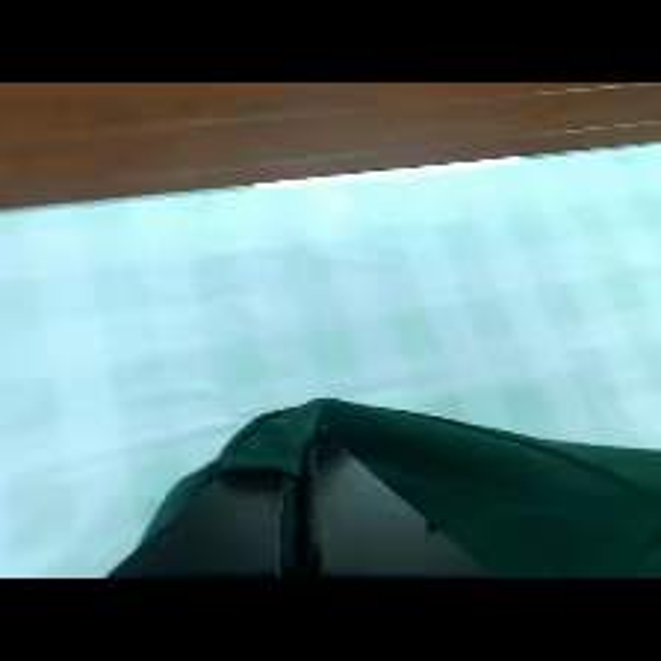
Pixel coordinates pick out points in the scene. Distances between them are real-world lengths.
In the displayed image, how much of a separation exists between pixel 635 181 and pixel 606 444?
0.281 m

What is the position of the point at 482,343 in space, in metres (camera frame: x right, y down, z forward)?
(0.146, 0.002, 0.593)

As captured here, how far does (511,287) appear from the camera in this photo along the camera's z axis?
0.620 meters

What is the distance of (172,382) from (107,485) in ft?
0.279

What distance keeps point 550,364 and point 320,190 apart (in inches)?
9.69

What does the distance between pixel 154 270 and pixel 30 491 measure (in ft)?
0.592

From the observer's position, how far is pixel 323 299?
0.565m

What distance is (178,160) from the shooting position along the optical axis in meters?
0.574

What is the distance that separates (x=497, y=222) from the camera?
64.0cm

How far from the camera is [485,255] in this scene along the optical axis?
62.4 centimetres

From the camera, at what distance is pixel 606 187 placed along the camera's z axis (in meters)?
0.691

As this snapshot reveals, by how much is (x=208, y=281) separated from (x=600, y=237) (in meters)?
0.376

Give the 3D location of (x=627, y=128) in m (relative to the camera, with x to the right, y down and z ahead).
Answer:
(0.327, -0.220, 0.728)

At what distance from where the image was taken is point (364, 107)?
0.644 m

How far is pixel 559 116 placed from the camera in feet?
2.319

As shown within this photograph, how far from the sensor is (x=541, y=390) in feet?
1.948

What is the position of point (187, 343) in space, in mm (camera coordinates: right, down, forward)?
(-89, 1, 525)

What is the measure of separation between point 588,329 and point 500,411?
0.127 metres
